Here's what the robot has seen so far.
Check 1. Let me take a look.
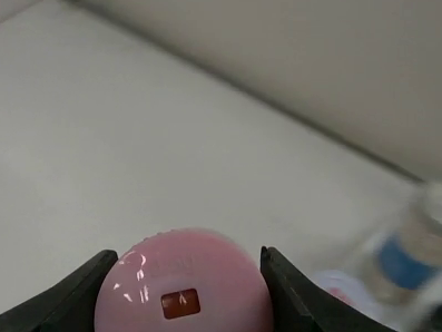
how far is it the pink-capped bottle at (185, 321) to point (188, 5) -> About 59.0 cm
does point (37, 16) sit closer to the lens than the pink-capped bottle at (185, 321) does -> No
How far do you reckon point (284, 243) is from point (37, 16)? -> About 54.5 cm
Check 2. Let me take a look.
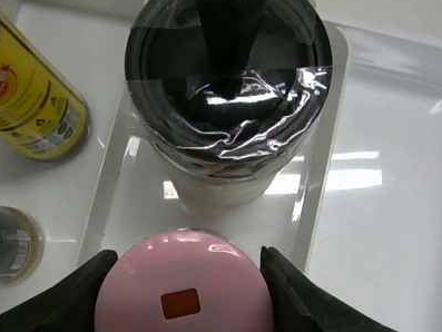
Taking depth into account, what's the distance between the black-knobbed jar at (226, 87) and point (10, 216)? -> About 13.8 cm
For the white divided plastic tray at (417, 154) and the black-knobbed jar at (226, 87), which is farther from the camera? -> The white divided plastic tray
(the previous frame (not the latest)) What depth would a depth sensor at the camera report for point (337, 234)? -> About 49.7 cm
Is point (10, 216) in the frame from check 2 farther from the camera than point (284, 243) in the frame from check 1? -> No
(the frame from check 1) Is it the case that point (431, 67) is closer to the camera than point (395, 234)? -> No
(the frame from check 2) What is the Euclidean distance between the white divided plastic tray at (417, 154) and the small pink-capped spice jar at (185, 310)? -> About 18.2 cm
